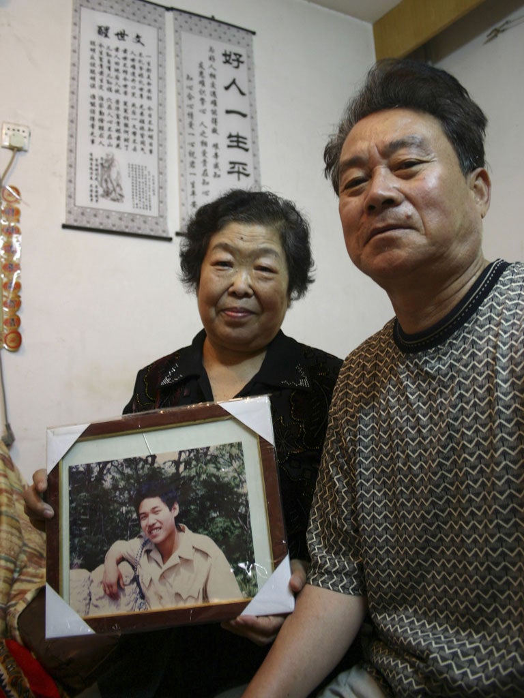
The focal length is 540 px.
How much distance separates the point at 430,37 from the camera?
2.48 m

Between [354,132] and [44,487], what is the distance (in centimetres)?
91

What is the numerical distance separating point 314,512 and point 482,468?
15.8 inches

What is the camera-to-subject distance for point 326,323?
2549 millimetres

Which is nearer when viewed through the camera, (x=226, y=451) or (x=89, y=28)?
(x=226, y=451)

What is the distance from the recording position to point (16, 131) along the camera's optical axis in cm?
195

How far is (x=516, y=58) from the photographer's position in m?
2.27

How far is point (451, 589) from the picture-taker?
0.85 m

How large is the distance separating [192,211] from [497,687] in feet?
6.37

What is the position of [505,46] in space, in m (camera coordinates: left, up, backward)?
(-1.05, 1.31, -2.32)

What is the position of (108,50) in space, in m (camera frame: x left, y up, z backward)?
(0.62, 1.22, -2.19)

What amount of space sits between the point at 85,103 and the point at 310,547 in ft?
6.20

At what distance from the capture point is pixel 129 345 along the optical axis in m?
2.08

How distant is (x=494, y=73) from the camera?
237cm

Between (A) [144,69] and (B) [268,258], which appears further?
(A) [144,69]

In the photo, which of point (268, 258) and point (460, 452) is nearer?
point (460, 452)

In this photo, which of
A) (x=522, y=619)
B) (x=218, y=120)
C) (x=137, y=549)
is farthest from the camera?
(x=218, y=120)

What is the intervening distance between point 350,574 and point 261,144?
205cm

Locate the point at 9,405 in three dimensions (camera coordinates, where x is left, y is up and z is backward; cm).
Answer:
(87, -19, -184)

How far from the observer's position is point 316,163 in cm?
264

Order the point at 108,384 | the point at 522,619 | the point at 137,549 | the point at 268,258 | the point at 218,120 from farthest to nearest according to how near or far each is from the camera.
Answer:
the point at 218,120
the point at 108,384
the point at 268,258
the point at 137,549
the point at 522,619

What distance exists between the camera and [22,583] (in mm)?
1321

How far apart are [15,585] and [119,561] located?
528 millimetres
